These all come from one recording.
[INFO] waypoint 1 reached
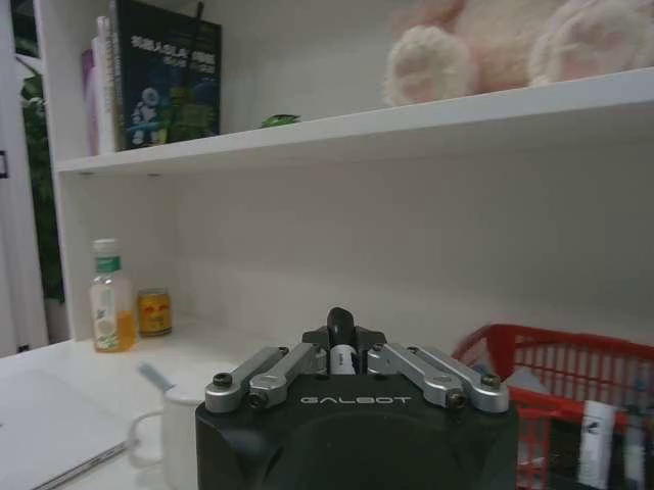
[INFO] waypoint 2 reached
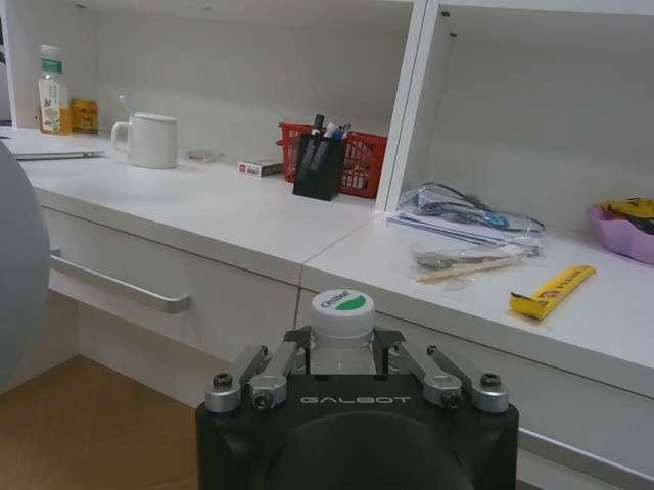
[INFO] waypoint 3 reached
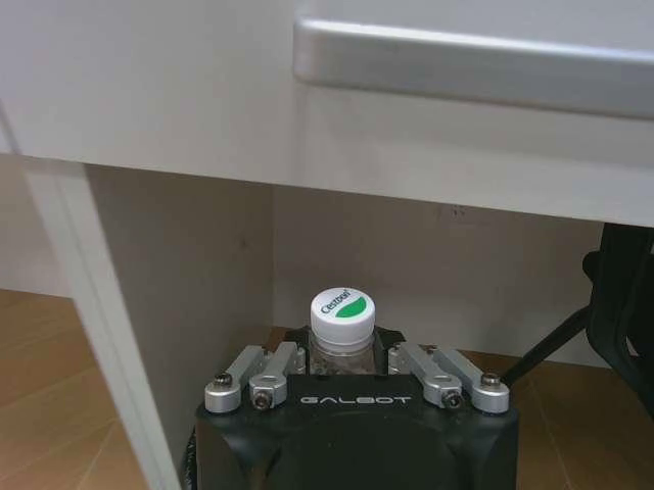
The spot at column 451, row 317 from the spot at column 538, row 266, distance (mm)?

~207 mm.

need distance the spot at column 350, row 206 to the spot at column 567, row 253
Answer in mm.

~413 mm.

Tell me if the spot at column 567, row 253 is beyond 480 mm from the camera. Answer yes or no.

Yes.

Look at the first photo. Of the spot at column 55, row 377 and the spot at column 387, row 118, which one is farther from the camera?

The spot at column 55, row 377.

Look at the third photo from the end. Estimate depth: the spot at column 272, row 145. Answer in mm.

~398 mm.

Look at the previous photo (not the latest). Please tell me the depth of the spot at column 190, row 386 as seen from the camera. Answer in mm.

~1232 mm.

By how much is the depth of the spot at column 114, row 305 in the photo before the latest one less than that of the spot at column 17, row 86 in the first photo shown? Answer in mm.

1325 mm.

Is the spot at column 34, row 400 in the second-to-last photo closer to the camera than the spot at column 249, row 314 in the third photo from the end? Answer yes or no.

No.

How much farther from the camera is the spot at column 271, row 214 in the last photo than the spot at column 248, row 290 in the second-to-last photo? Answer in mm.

325 mm.

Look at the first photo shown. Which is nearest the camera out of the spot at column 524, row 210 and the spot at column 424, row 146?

The spot at column 424, row 146.

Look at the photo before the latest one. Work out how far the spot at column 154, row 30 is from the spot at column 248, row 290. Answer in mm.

~970 mm.

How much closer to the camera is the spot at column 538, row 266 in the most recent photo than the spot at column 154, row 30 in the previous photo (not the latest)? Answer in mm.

304 mm.

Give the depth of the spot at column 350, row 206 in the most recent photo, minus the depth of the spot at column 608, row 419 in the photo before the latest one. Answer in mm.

420 mm.

